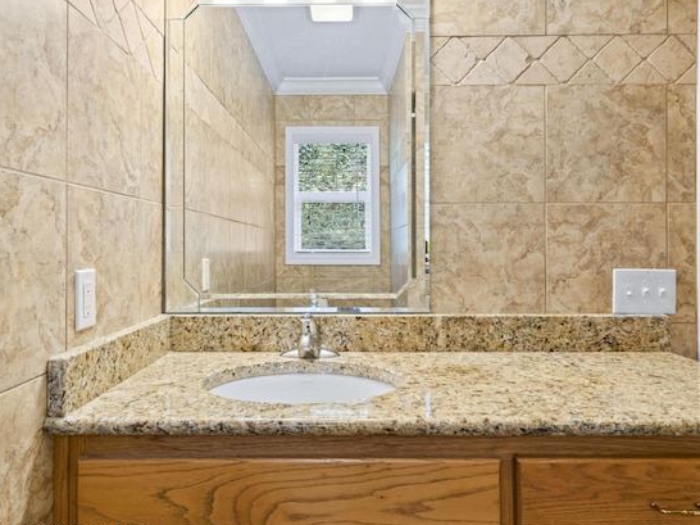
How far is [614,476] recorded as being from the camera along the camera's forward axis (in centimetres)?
88

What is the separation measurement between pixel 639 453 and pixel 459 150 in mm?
858

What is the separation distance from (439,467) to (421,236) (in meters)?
0.70

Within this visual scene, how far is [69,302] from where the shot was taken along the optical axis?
0.92m

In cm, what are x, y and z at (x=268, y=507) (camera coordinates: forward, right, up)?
(86, -14, -41)

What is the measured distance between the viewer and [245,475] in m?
0.86

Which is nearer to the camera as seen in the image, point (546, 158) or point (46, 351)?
point (46, 351)

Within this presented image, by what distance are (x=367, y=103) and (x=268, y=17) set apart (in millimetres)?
374

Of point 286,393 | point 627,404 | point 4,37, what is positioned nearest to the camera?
point 4,37

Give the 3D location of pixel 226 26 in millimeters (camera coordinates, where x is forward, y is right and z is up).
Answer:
(1433, -358, 681)

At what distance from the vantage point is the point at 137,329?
3.83ft

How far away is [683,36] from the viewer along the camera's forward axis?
1418 millimetres

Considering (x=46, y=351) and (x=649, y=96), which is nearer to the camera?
(x=46, y=351)

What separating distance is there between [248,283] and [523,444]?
0.86m

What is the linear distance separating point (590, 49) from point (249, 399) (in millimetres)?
1314

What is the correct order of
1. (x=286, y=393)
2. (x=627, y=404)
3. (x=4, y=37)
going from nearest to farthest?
(x=4, y=37), (x=627, y=404), (x=286, y=393)

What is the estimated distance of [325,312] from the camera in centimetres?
143

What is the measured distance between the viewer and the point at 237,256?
1.46m

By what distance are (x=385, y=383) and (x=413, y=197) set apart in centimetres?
54

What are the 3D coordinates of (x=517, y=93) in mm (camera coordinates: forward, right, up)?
(1419, 467, 474)

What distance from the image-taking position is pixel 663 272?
1423 mm

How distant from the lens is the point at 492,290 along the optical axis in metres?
1.44

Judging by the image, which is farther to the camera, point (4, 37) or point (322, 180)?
point (322, 180)
